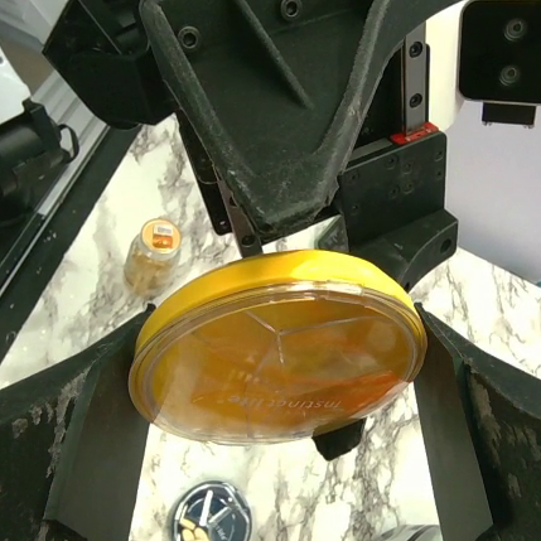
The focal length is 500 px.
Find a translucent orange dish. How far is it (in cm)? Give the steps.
Position in the image: (281, 346)
Endpoints: (131, 374), (420, 321)
Size in pixels = sqrt((420 - 131)^2 + (374 - 321)^2) = 294 px
Real size: about 6.8 cm
Distance from the camera = focal length * real size / size in pixels = 500 * 6.8 / 294 = 11.6 cm
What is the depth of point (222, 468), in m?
0.49
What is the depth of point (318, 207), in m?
0.09
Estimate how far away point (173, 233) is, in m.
0.48
